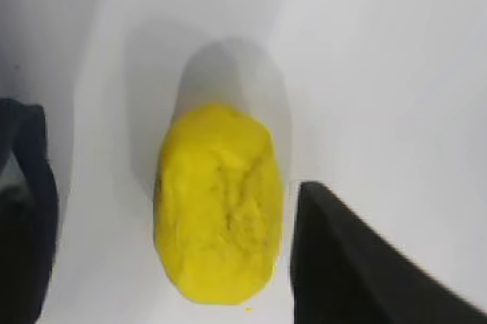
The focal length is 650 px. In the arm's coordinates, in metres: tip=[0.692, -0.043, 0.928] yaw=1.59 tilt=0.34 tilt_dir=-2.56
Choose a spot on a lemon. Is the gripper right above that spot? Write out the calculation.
Lemon: at (221, 199)
Where the gripper would land: (211, 119)
Error right in the picture ≈ 0.005 m
Error up in the picture ≈ -0.025 m
Picture right, in the arm's axes = (cos(yaw), sin(yaw)) = (cos(1.59), sin(1.59)) = (-0.019, 1.000)
Picture up, in the arm's axes = (-sin(yaw), cos(yaw)) = (-1.000, -0.019)
Move = error right × picture right + error up × picture up = 0.005 × (-0.019, 1.000) + (-0.025) × (-1.000, -0.019) = (0.025, 0.005) m
New position = tip + move = (0.692, -0.043) + (0.025, 0.005) = (0.717, -0.038) m
Distance to move = √(0.025² + 0.005²) = 0.025 m
Lined up (within 0.02 m)? 0.025 ≥ 0.02, so no
